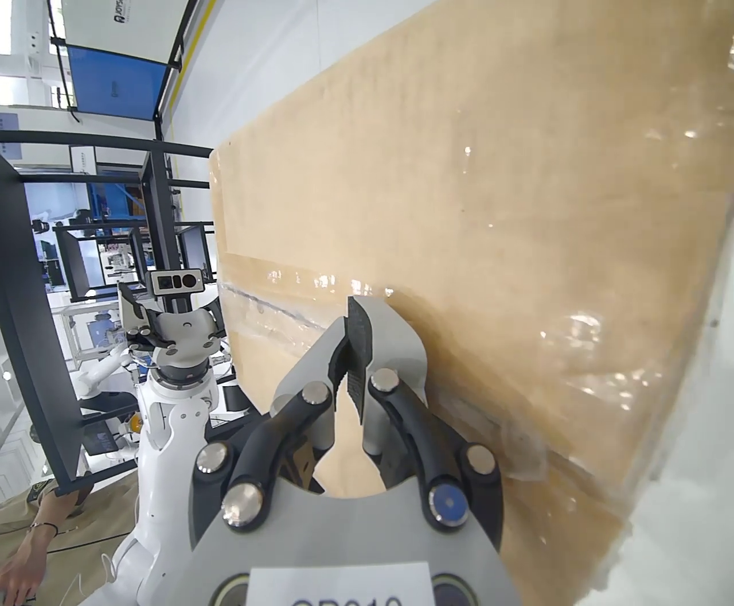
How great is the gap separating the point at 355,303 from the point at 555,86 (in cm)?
9.2

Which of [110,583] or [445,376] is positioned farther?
[110,583]

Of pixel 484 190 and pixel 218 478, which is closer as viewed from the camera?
pixel 218 478

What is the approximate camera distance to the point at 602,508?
3.18 inches

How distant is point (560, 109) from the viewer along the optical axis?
0.235ft

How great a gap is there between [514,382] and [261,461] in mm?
83

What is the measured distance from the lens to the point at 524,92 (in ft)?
0.25

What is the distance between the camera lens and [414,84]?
0.337ft

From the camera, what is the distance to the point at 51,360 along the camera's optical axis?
2.053 ft

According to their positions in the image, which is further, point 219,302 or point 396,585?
point 219,302

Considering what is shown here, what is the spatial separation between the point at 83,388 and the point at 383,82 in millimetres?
1859

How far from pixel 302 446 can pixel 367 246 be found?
0.307 ft

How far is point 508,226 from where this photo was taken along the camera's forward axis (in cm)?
8.8

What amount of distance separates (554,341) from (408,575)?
0.07 m

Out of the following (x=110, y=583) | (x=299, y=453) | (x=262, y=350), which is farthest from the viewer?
(x=110, y=583)

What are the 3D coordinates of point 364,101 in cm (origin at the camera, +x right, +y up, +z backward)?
(0.3, 9.0, -12.1)

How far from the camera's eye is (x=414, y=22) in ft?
0.32

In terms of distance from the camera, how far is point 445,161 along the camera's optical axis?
3.94 inches

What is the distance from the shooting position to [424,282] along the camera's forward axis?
116mm

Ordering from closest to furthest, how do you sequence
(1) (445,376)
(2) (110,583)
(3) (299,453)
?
1. (3) (299,453)
2. (1) (445,376)
3. (2) (110,583)

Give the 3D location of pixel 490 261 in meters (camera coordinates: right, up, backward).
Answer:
(0.046, 0.013, -0.095)

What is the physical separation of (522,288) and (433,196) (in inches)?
1.86

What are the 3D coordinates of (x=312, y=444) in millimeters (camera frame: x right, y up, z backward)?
(-13, -40, -77)
